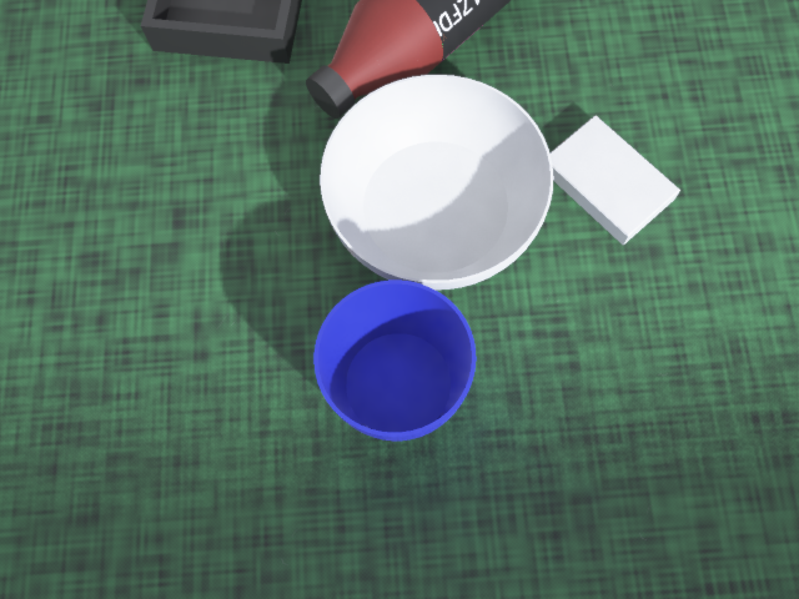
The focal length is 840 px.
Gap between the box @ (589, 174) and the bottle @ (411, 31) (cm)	9
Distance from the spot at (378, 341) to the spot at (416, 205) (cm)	9
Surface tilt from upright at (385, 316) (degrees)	10
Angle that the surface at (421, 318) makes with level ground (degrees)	80
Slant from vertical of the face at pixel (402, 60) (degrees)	27
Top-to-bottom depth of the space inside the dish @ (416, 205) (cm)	4
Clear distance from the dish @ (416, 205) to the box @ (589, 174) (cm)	1
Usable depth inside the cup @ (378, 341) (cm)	6
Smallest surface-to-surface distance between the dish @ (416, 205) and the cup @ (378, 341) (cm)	1
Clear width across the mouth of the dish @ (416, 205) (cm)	13
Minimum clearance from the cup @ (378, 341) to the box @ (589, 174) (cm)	12
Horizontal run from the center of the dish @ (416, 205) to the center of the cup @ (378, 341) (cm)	12
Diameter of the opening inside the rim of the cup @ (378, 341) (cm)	8
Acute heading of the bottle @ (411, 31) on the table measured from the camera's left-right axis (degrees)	45
